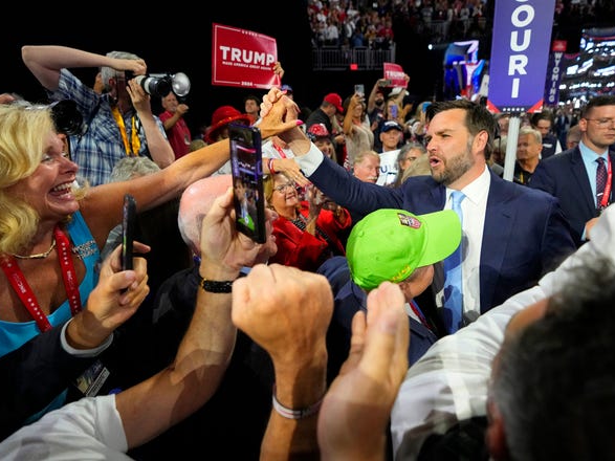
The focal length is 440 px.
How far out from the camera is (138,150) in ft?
10.5

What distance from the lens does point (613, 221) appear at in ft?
2.58

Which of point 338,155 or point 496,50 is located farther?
point 338,155

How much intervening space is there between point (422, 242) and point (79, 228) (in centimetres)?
123

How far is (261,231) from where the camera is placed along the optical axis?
42.1 inches

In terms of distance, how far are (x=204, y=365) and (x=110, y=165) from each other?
2281 mm

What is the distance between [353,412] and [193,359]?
0.69m

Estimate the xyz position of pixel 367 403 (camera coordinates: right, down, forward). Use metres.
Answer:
(0.08, 0.24, 0.60)

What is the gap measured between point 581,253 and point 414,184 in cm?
175

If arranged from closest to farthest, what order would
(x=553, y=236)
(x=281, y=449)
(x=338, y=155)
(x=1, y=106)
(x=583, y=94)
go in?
(x=281, y=449) < (x=1, y=106) < (x=553, y=236) < (x=338, y=155) < (x=583, y=94)

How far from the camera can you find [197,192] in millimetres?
1463

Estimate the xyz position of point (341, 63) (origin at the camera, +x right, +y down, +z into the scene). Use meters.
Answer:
(1.20, -5.99, 15.89)

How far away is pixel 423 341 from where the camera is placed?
4.81ft

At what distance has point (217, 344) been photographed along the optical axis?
3.91 ft

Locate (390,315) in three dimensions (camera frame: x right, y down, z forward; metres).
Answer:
(0.13, 0.13, 0.68)

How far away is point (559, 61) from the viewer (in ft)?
29.0

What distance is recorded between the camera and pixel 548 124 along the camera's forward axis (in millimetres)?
6004

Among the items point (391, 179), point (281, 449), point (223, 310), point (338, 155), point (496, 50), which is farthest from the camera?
point (338, 155)

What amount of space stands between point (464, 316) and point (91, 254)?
5.39ft

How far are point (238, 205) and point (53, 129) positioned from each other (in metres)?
0.85

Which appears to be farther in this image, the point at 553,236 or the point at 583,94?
the point at 583,94

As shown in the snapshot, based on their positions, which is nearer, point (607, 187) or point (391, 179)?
point (607, 187)

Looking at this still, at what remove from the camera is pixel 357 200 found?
239cm
